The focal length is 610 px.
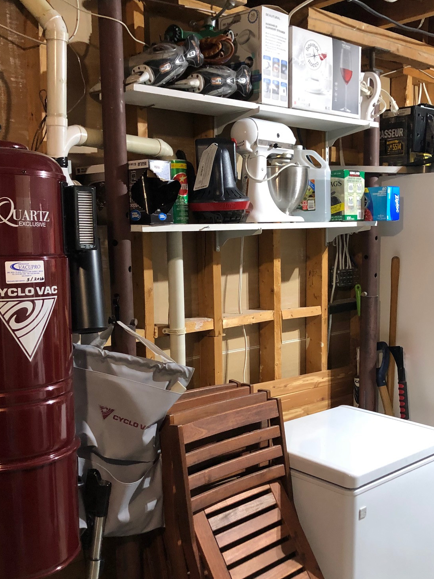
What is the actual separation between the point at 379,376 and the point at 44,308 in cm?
178

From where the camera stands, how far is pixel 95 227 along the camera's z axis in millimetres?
1538

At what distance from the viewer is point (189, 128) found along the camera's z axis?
7.46ft

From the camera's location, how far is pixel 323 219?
2440 millimetres

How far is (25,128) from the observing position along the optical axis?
185cm

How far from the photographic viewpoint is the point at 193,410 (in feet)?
5.99

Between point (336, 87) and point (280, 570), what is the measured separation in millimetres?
1767

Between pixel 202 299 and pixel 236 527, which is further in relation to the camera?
pixel 202 299

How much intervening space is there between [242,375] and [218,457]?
2.05ft

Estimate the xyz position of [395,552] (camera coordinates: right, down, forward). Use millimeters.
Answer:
(604, 891, 1988)

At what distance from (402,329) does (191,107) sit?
1358mm

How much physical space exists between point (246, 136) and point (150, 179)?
0.48m

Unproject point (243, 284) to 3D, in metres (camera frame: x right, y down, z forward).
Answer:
(0.11, -0.02, 2.49)

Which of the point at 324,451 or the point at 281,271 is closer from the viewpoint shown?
the point at 324,451

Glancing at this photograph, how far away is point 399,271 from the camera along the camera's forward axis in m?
2.71

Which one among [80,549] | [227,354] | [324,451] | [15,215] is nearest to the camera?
[15,215]

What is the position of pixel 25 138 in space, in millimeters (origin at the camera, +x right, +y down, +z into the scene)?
(-565, -443, 1847)

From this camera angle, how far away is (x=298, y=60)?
7.31ft

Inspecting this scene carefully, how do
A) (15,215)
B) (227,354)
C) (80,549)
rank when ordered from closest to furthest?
(15,215), (80,549), (227,354)

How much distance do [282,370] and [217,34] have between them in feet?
4.51

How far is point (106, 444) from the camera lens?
1.67 meters

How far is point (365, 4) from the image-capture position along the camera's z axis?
2553mm

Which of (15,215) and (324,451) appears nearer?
(15,215)
